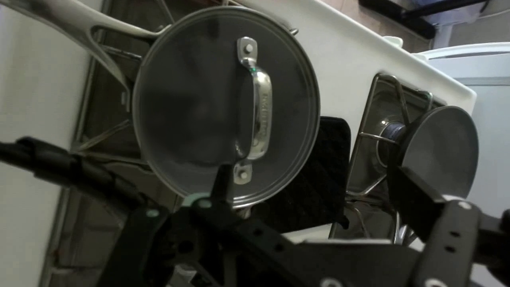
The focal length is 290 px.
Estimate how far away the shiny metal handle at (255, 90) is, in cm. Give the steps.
True size ≈ 9.3 cm
Opposite edges: (251, 38), (262, 156)
Apparent size = √((262 − 251)² + (156 − 38)²) = 119 px
Distance from the camera = focal length × true size / apparent size = 290 × 9.3 / 119 = 22.7 cm
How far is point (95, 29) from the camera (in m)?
0.186
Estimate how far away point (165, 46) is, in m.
0.212
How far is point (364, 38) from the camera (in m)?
0.451
